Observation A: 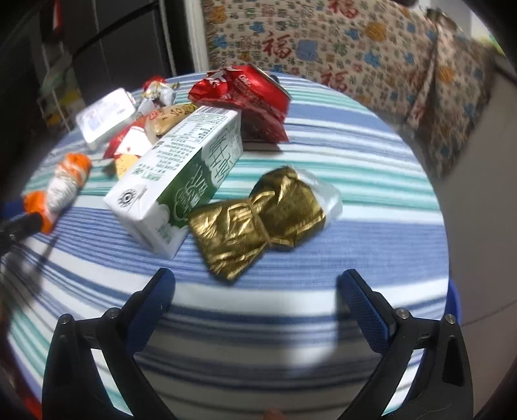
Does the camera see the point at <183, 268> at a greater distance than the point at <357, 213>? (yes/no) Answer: No
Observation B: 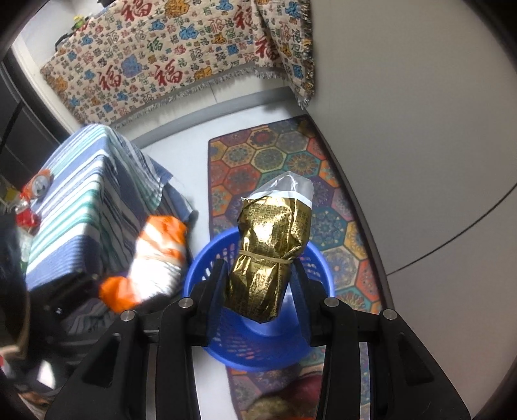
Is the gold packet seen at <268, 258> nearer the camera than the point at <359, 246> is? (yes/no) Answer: Yes
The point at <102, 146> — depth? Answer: About 23.7 cm
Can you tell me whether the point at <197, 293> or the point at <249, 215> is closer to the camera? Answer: The point at <197, 293>
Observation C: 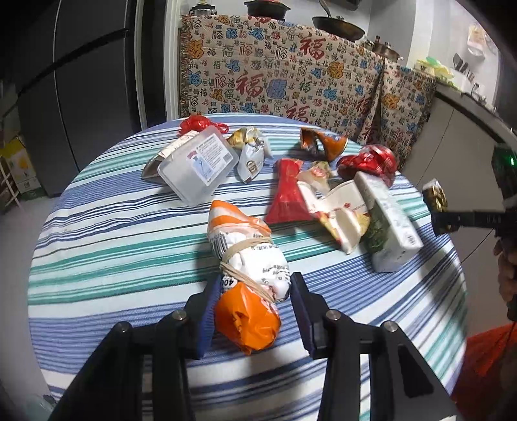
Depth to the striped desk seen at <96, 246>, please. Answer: About 15.2 cm
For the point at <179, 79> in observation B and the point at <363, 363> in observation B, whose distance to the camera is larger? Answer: The point at <179, 79> in observation B
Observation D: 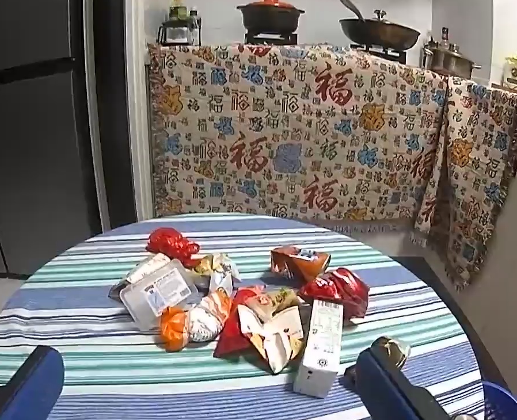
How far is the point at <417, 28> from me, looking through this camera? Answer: About 145.3 cm
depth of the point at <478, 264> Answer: About 94.8 cm
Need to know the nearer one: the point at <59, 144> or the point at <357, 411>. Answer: The point at <357, 411>
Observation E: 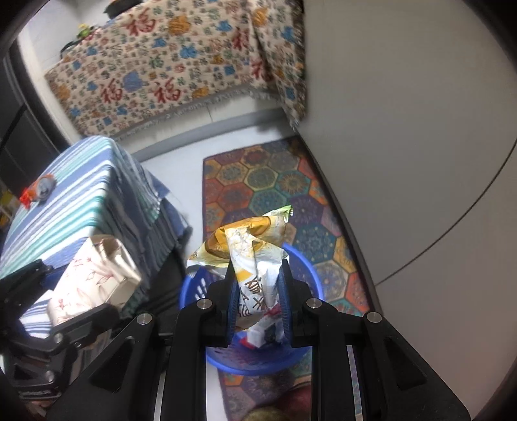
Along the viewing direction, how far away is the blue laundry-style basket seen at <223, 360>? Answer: About 27.0 cm
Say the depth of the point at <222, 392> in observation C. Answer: About 9.4 cm
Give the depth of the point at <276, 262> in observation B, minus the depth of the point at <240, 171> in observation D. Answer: -98.6 cm
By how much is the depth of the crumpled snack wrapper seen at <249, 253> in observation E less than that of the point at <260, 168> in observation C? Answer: 16.0 cm
